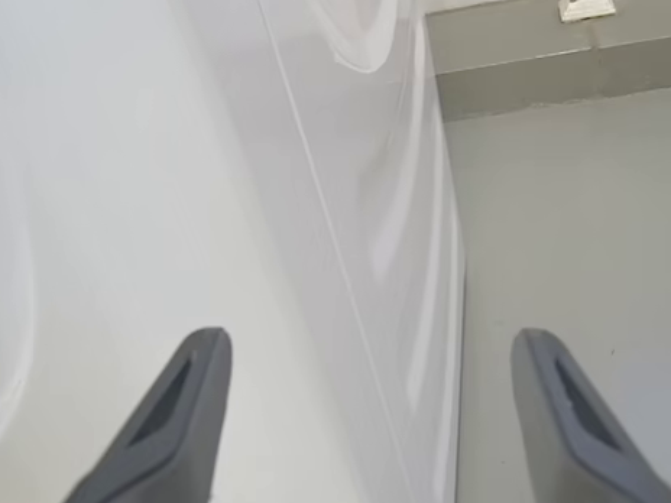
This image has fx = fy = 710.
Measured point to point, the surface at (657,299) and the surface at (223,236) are 21 in apart.
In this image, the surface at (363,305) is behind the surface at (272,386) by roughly 2 in.
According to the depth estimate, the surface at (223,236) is 8 in from the camera.
